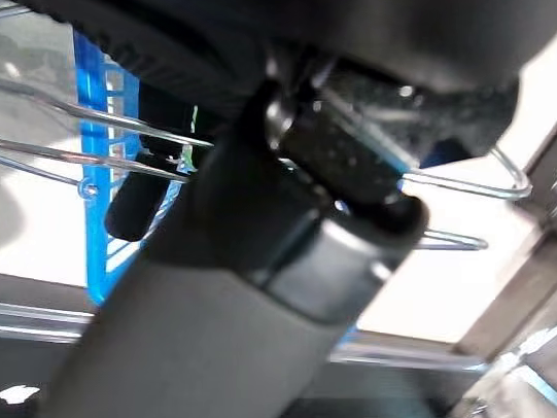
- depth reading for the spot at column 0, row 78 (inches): 18
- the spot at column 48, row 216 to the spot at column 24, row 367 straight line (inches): 10
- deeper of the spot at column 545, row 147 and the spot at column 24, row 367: spot at column 545, row 147
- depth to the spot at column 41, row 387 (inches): 20
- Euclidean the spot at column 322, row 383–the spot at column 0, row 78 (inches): 35
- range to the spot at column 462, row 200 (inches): 34
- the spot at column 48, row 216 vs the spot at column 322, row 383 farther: spot at column 322, row 383
